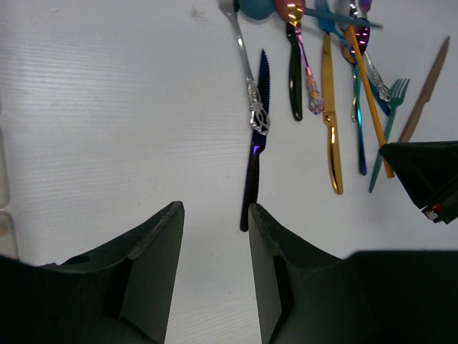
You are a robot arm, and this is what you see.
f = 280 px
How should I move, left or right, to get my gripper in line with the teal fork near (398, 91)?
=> right
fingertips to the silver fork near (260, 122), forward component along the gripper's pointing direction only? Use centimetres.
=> 17.2 centimetres
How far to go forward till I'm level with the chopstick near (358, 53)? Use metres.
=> 0.267 metres
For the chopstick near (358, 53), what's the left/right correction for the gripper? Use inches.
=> right 6.9 inches
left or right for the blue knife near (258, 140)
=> right
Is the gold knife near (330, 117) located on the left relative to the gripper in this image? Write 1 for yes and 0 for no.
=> 0
